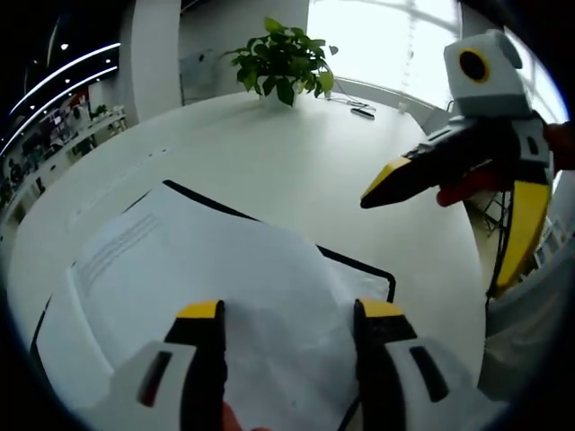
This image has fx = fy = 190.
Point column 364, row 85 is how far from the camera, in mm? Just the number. 1618
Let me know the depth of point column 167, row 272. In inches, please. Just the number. 5.1
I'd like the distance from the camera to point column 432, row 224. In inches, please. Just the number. 8.1
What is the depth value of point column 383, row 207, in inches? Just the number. 8.7
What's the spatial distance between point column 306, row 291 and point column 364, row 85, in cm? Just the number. 226.7
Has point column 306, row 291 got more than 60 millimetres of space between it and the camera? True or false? True.
